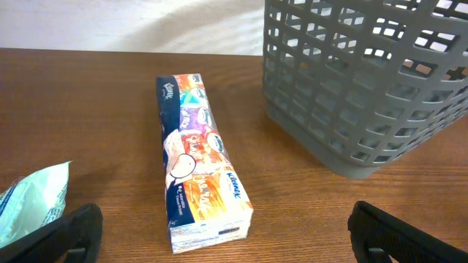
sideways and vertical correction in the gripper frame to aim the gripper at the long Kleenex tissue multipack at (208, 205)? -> left by 2.2 centimeters and down by 7.6 centimeters
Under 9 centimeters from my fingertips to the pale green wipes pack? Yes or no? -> no
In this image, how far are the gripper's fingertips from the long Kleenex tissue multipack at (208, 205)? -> 11.7 centimeters
